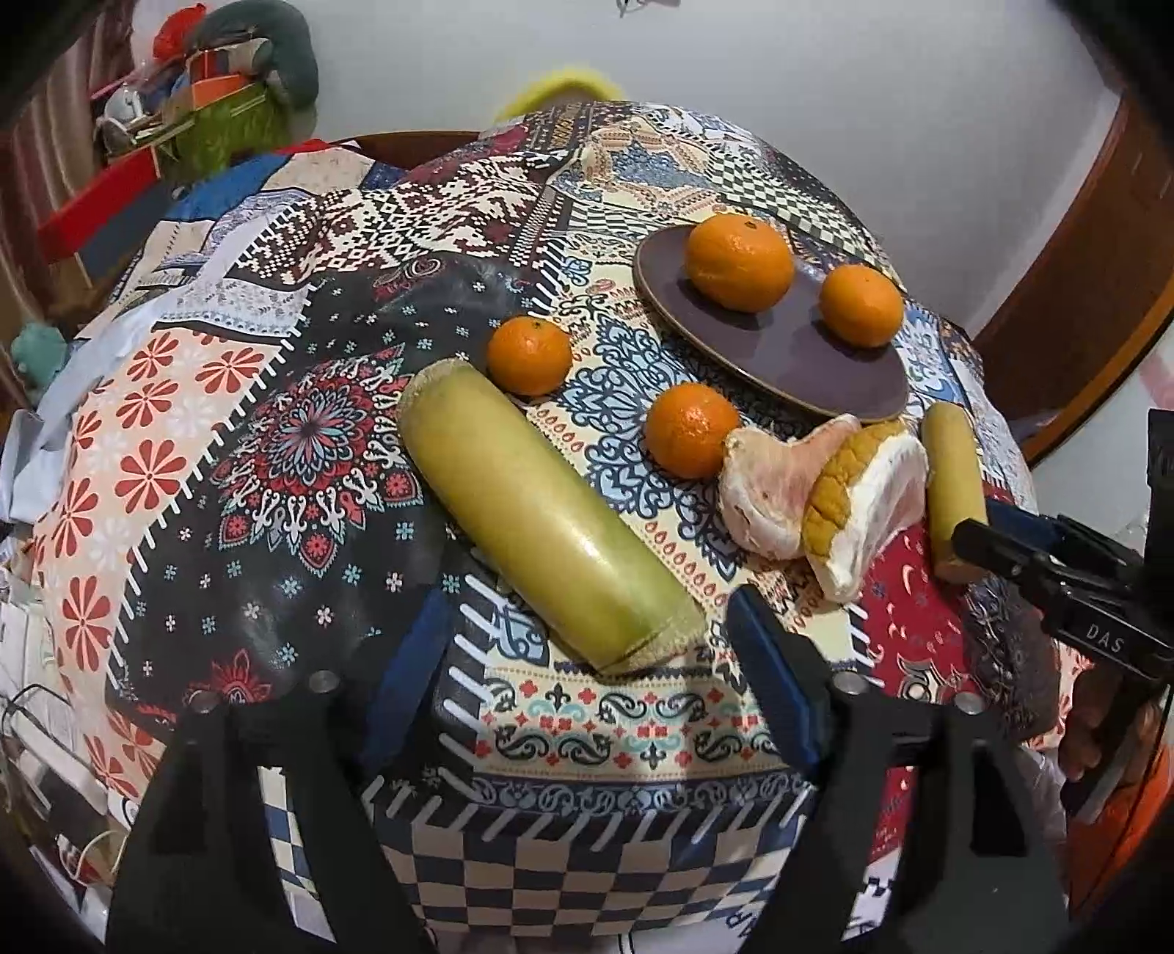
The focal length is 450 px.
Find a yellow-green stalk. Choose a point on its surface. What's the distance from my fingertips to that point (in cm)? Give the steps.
Where the fingertips would meet: pixel (588, 590), depth ≈ 13.1 cm
Yellow-green stalk: pixel (541, 515), depth ≈ 11.9 cm
Forward = object depth - fingertip depth = 11.9 - 13.1 = -1.2 cm
Right of the fingertips ≈ -1.2 cm
Down from the fingertips ≈ -2.4 cm
Straight-line distance = √(forward² + right² + down²) = √((-1.2)² + (-1.2)² + (-2.4)²) = 2.9 cm
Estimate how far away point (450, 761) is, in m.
0.100
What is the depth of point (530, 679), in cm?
11.8
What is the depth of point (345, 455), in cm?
14.3
